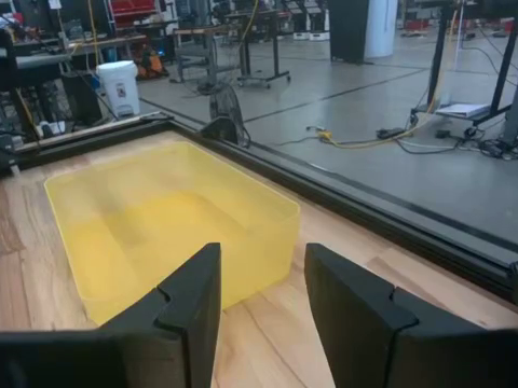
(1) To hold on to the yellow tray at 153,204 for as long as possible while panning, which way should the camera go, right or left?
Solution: left
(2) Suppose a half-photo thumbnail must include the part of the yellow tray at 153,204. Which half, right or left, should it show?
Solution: left
